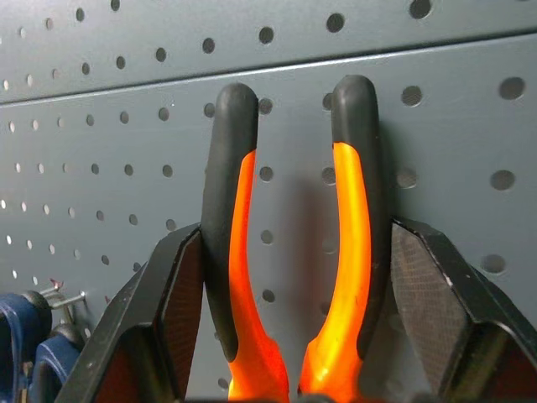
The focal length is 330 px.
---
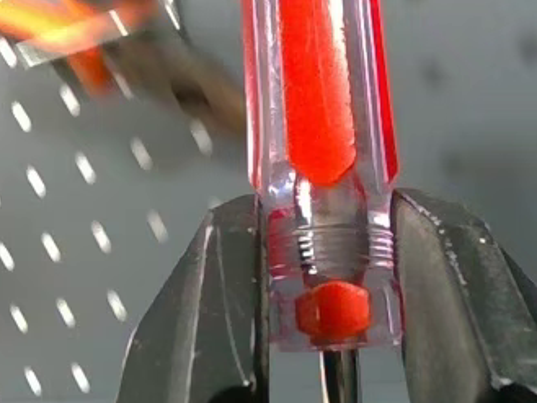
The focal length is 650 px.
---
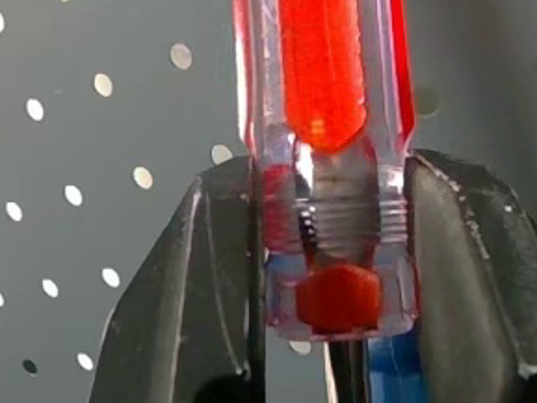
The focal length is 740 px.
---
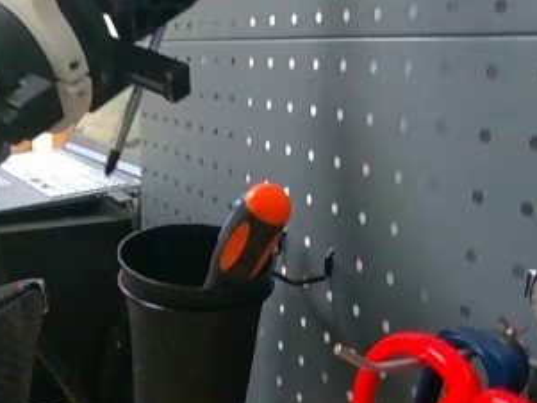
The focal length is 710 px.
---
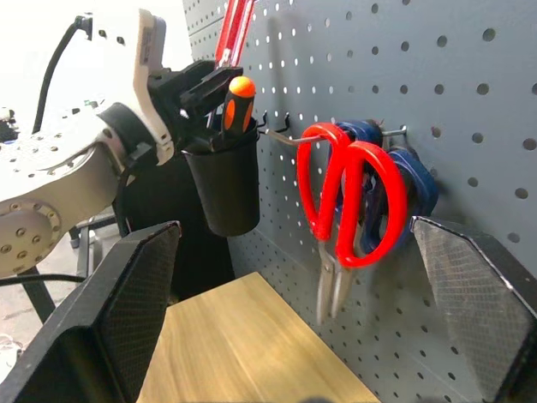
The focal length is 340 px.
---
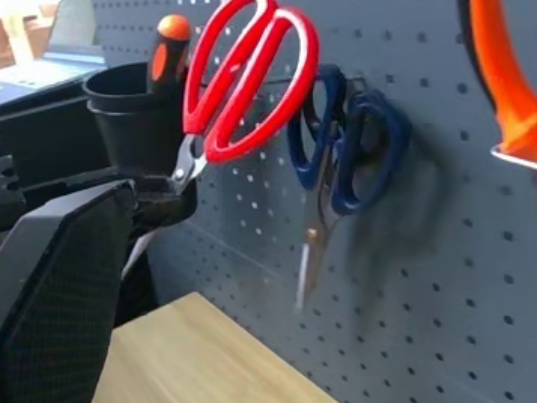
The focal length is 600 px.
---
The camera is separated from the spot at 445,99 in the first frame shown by 9.6 centimetres.
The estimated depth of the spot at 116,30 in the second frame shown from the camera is 15.4 centimetres.
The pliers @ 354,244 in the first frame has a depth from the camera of 8.5 centimetres.
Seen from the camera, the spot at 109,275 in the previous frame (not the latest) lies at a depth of 7.1 centimetres.
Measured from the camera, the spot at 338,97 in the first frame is 8.9 centimetres away.
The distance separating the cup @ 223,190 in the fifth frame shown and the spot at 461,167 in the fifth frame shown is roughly 20.1 centimetres.
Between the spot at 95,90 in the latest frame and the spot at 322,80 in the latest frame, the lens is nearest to the spot at 322,80 in the latest frame.
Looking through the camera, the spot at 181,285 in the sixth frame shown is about 72.9 centimetres away.
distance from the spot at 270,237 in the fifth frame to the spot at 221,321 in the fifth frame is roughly 14.2 centimetres
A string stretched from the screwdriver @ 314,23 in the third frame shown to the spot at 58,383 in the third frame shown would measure 18.4 centimetres.
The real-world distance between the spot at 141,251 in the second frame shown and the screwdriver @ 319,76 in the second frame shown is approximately 13.5 centimetres.
